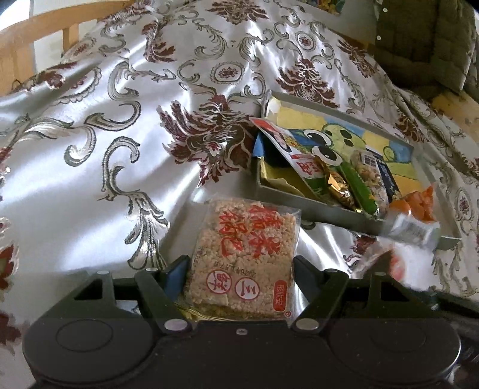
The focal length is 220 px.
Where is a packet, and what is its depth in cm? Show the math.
Position in the image: (240, 276)
Opposite edges: (193, 254), (291, 263)
Span in pixels = √((291 - 193)² + (263 - 254)²) = 98 px
Real span ≈ 6.4 cm
Distance = focal length · real span / span in pixels = 220 · 6.4 / 98 = 14.4 cm
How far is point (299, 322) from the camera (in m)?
0.061
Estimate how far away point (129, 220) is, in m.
0.132
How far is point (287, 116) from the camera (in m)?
0.358
